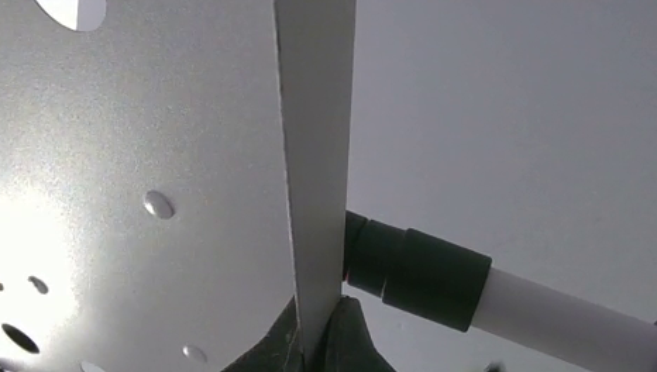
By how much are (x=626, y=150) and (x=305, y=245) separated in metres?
0.679

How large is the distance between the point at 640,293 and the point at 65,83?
700 mm

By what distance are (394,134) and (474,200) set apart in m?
0.125

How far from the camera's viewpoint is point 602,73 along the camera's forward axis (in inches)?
28.11

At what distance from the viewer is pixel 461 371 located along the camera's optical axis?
2.301 feet

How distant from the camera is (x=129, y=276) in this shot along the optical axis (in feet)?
0.567

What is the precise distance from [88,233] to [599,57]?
2.263ft

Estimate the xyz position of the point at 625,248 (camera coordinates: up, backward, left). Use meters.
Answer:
(-0.072, -0.688, -0.342)

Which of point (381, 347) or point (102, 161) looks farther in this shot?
point (381, 347)

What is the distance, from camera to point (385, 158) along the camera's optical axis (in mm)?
744

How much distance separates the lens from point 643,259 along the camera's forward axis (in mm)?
683

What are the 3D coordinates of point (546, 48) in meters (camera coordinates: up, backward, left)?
(0.162, -0.728, -0.259)

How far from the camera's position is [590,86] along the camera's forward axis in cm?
71.5

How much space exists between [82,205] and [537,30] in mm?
679

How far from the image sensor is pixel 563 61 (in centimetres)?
72.3

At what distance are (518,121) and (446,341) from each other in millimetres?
274

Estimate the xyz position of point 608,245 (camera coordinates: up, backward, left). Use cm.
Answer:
(-6.9, -69.1, -32.4)

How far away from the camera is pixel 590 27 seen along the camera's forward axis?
72.2 centimetres

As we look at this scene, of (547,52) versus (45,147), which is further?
(547,52)

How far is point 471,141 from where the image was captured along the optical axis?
73.0cm
